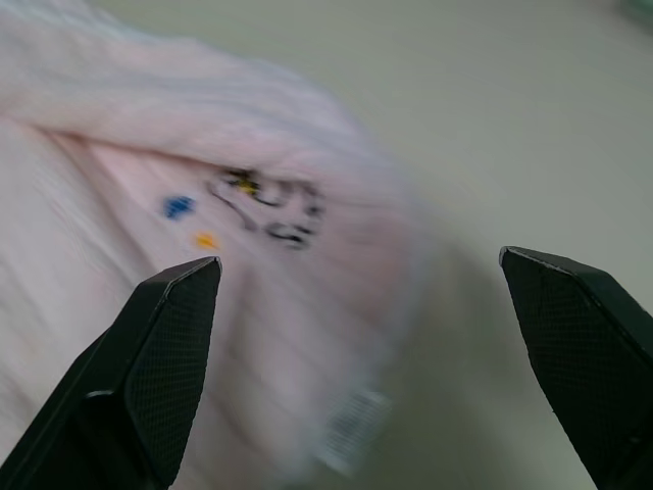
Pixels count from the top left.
To fit around the white label, the fingers should spread one centimetre.
The vector from the white label to the dark embroidered logo has a length of eight centimetres.
Tip to tip, the white label measures about two centimetres.
